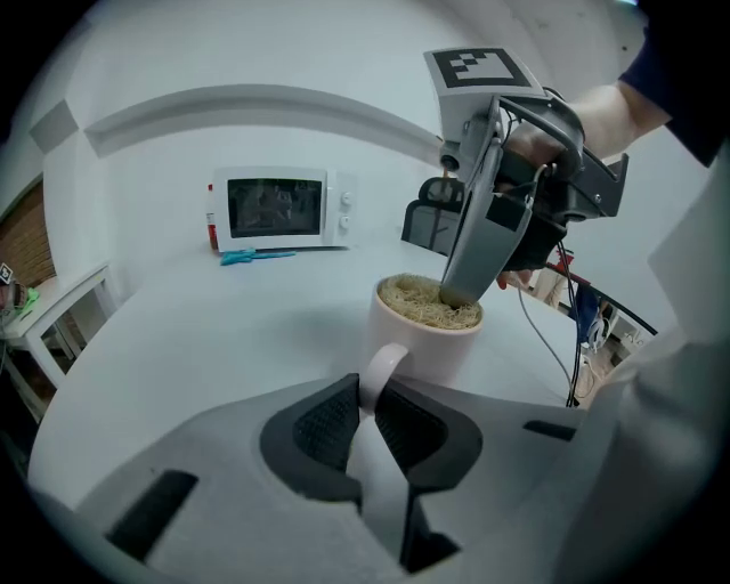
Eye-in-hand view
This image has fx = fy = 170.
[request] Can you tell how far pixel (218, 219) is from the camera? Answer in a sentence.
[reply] Measured from the camera, pixel (218, 219) is 14.4 inches away.
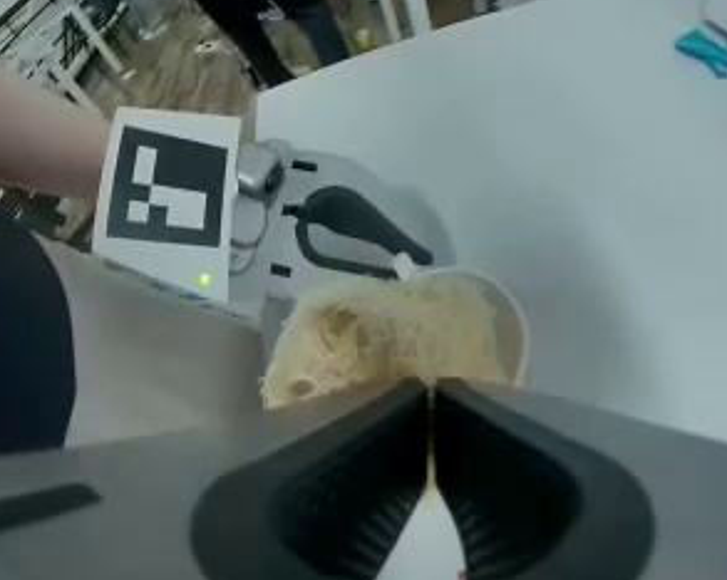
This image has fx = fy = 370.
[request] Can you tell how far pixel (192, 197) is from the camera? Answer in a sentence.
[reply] Measured from the camera, pixel (192, 197) is 6.4 inches away.
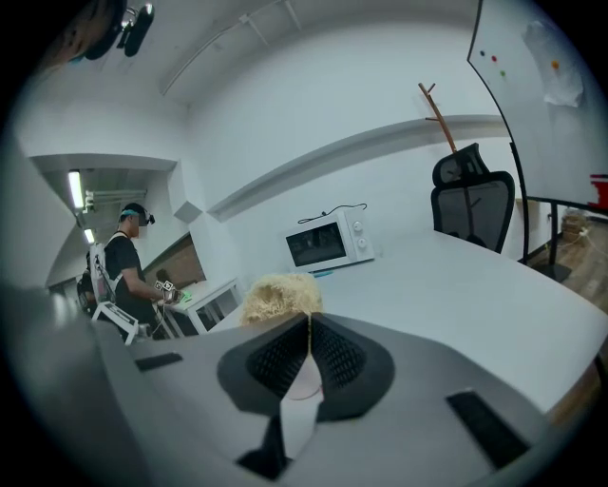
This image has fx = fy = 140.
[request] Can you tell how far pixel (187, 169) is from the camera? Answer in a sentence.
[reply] Measured from the camera, pixel (187, 169) is 44.4 inches away.
